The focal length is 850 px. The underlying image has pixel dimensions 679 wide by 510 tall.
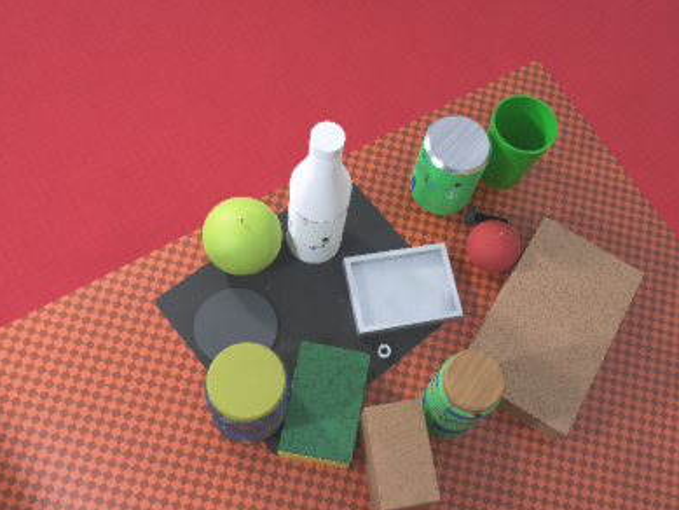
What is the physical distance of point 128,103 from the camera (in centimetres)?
200.5

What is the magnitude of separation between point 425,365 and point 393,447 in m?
0.13

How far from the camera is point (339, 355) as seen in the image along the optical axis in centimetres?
87.3

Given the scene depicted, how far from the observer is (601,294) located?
0.93m

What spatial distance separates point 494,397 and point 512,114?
1.154 feet

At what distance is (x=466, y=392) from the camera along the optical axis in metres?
0.76

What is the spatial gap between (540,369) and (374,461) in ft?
0.70

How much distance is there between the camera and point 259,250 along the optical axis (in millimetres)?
882

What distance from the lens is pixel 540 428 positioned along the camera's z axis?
889mm

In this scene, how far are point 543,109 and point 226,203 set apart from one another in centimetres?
36.3

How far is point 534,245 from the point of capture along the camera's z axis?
941 mm

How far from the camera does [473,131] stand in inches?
35.62

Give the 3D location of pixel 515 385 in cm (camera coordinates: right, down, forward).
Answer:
(18.5, 13.7, 87.9)

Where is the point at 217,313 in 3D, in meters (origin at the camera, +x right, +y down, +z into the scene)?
(-0.130, 0.062, 0.916)

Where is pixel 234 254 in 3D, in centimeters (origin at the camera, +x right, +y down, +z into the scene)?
(-10.7, -0.1, 87.8)

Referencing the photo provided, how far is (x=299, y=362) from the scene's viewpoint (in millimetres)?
867
